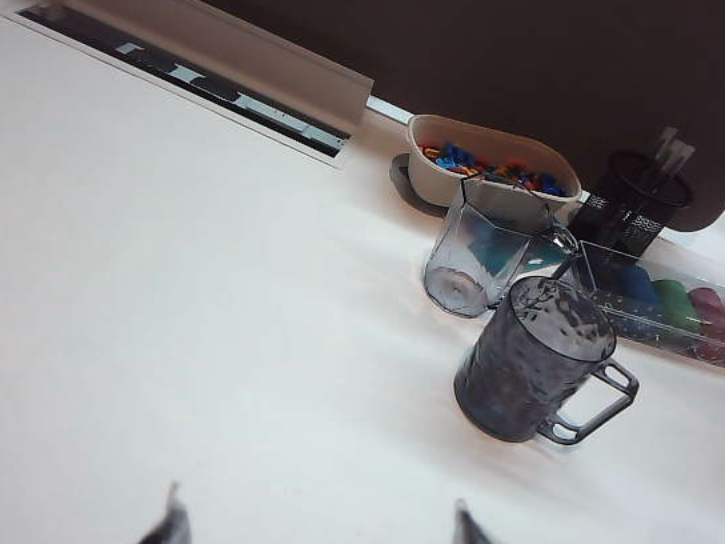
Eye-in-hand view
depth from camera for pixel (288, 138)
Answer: 645 mm
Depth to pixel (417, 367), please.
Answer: 461 mm
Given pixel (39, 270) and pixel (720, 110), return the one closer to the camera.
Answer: pixel (39, 270)
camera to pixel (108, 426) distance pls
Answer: 356 mm
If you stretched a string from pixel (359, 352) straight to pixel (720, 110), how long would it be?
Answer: 452 mm
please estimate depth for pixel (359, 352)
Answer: 455 mm
